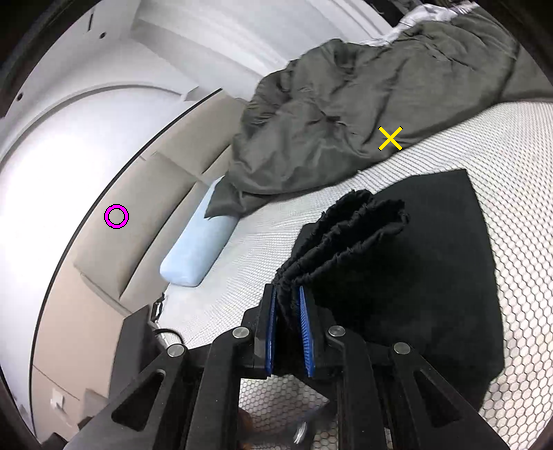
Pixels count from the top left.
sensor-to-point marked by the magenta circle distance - 104 centimetres
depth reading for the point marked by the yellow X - 36 centimetres
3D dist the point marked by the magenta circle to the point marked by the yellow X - 142 centimetres
